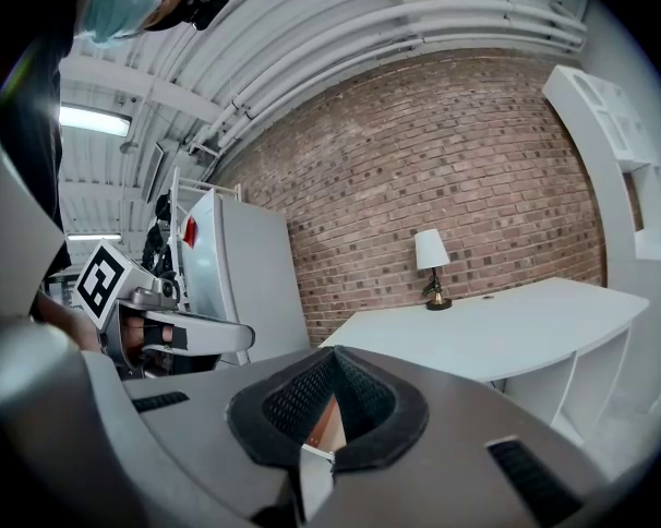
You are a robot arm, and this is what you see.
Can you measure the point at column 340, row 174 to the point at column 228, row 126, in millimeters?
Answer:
about 1392 millimeters
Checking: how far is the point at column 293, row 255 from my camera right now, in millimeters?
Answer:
about 1248 millimeters
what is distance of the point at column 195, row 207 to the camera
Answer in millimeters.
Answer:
about 753 millimeters
